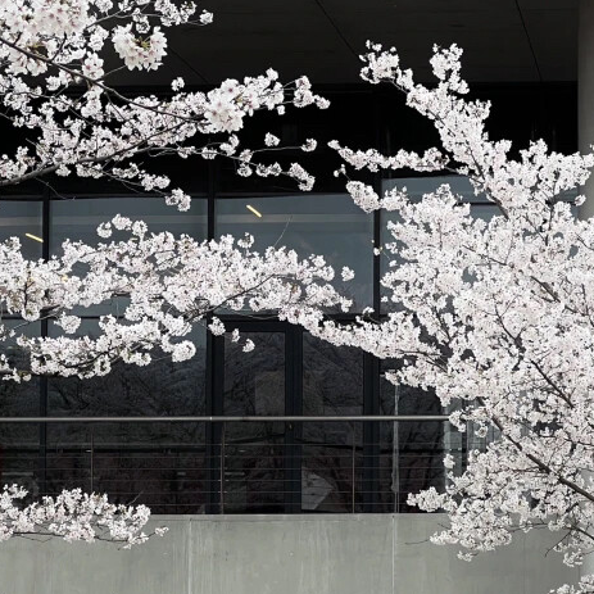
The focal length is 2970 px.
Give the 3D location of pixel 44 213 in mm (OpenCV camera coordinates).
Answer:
(-2828, -933, 33213)

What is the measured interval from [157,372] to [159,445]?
142 centimetres

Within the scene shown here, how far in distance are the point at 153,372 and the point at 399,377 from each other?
42.4ft

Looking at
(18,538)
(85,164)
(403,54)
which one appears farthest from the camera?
(403,54)

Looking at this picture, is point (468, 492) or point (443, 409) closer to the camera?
point (468, 492)

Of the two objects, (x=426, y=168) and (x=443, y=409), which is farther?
(x=443, y=409)

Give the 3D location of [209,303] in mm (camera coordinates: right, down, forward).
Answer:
(-565, 42, 19245)

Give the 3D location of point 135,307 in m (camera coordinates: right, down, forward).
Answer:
(-1.00, 0.06, 18.44)

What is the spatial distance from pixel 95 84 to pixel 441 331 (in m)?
9.36

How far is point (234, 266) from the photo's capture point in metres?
19.6

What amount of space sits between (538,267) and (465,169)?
1484mm

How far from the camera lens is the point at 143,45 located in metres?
8.87

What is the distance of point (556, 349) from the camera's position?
15.5 m

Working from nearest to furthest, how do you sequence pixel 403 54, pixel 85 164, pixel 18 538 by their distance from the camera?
pixel 85 164
pixel 18 538
pixel 403 54

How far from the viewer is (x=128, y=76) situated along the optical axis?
1249 inches

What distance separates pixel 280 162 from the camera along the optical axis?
32899 millimetres

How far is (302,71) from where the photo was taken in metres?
31.5

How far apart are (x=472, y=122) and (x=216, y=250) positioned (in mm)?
4536

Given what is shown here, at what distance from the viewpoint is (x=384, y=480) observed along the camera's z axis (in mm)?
30852

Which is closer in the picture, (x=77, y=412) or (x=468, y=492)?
(x=468, y=492)

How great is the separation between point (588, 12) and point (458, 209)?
230 inches

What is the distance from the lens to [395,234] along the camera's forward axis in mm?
20430

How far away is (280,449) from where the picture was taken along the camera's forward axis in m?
30.7
